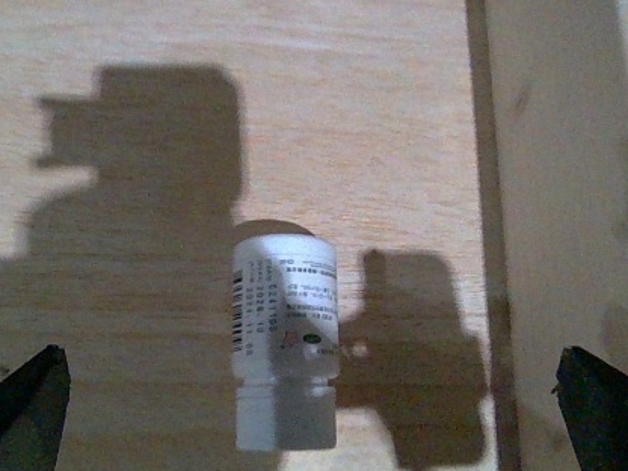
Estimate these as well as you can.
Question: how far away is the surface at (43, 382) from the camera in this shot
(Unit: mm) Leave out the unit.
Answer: 85

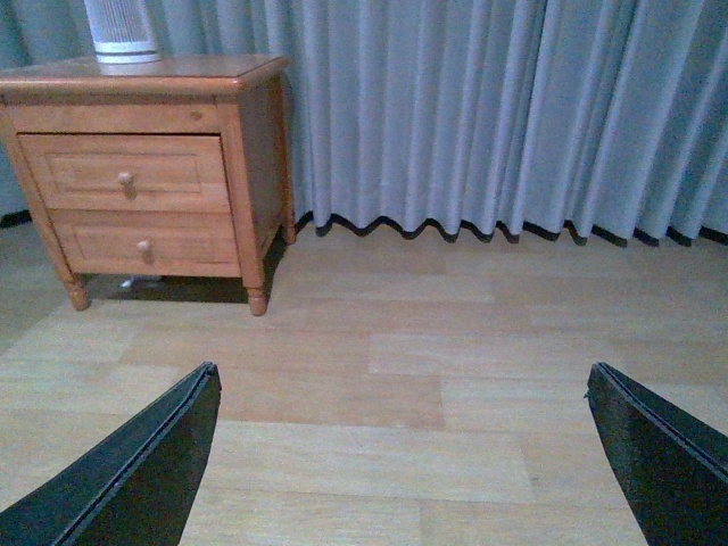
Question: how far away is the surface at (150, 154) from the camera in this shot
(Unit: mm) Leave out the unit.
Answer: 822

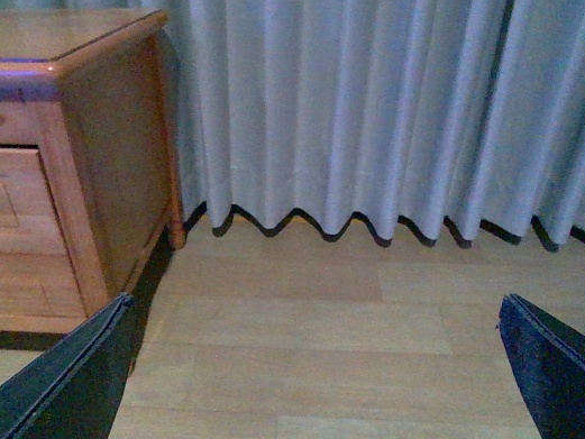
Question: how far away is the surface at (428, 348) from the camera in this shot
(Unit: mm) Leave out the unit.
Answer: 808

